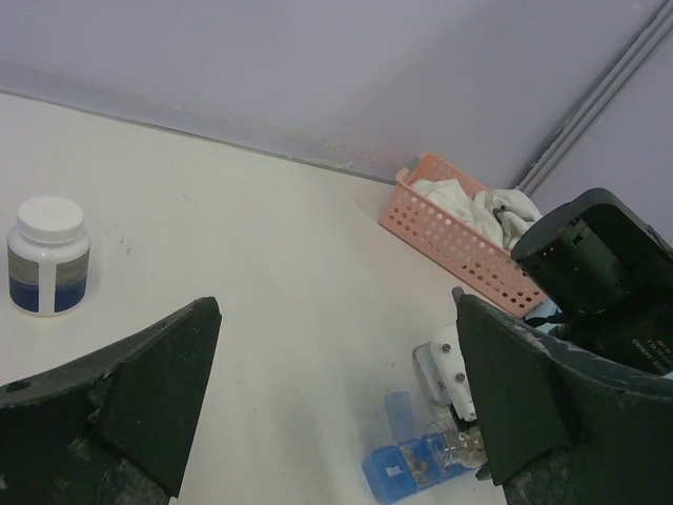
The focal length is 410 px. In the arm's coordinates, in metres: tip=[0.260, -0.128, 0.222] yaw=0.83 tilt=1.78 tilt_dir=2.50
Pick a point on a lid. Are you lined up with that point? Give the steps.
Lid: pixel (49, 220)
Spot straight below the gripper: below the picture
Offset right in the picture ≈ -0.163 m
Offset up in the picture ≈ 0.130 m
Picture right, in the arm's axes = (cos(yaw), sin(yaw)) = (cos(0.83), sin(0.83)) = (0.675, 0.738)
Picture up, in the arm's axes = (-sin(yaw), cos(yaw)) = (-0.738, 0.675)
Move = offset right × picture right + offset up × picture up = -0.163 × (0.675, 0.738) + 0.130 × (-0.738, 0.675) = (-0.206, -0.033) m
Target = tip + move = (0.260, -0.128) + (-0.206, -0.033) = (0.054, -0.161) m
Length of the move = √((-0.206)² + (-0.033)²) = 0.209 m
Lined up (within 0.02 m)? 0.209 ≥ 0.02, so no
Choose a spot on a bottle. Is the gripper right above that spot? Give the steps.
Bottle: pixel (47, 242)
Spot straight below the gripper: below the picture
Offset right in the picture ≈ -0.159 m
Offset up in the picture ≈ 0.122 m
Picture right, in the arm's axes = (cos(yaw), sin(yaw)) = (cos(0.83), sin(0.83)) = (0.675, 0.738)
Picture up, in the arm's axes = (-sin(yaw), cos(yaw)) = (-0.738, 0.675)
Move = offset right × picture right + offset up × picture up = -0.159 × (0.675, 0.738) + 0.122 × (-0.738, 0.675) = (-0.197, -0.035) m
Target = tip + move = (0.260, -0.128) + (-0.197, -0.035) = (0.063, -0.163) m
Length of the move = √((-0.197)² + (-0.035)²) = 0.200 m
Lined up (within 0.02 m)? 0.200 ≥ 0.02, so no
